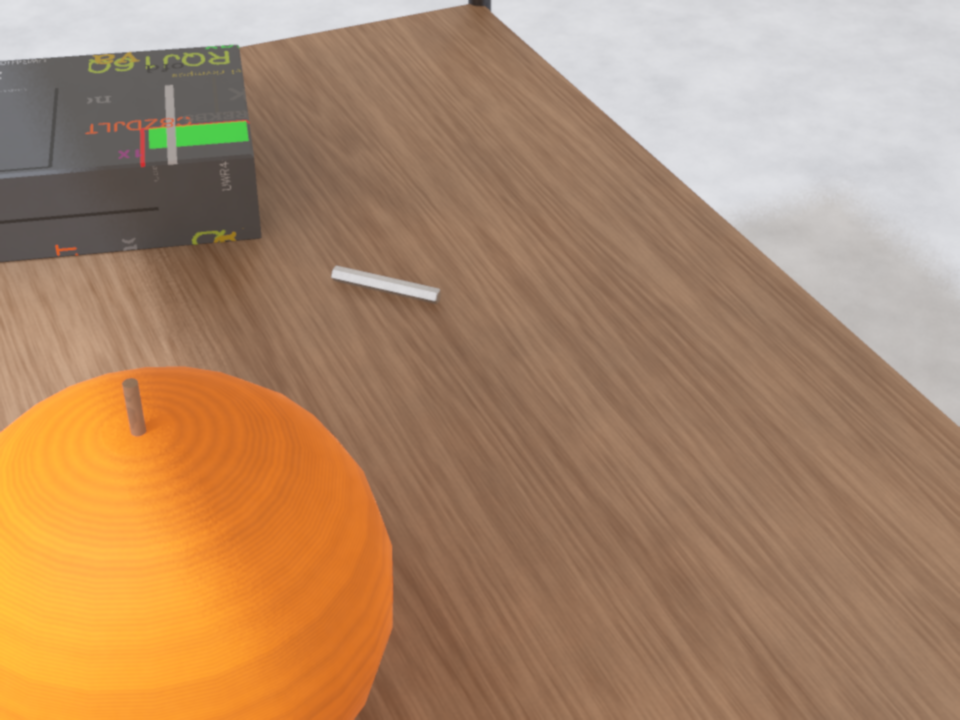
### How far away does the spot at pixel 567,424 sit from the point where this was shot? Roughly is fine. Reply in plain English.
The camera is 0.35 metres from the spot at pixel 567,424.

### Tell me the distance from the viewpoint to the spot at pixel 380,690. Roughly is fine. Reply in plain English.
0.29 metres.

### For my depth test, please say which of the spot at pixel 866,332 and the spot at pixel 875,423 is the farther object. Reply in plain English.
Looks like the spot at pixel 866,332.

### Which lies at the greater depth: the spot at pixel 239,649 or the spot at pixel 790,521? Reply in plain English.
Farther: the spot at pixel 790,521

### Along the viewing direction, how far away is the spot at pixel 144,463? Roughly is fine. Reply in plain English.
Looks like 0.23 metres.

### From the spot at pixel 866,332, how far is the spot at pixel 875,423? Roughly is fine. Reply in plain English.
Roughly 0.52 metres in a straight line.

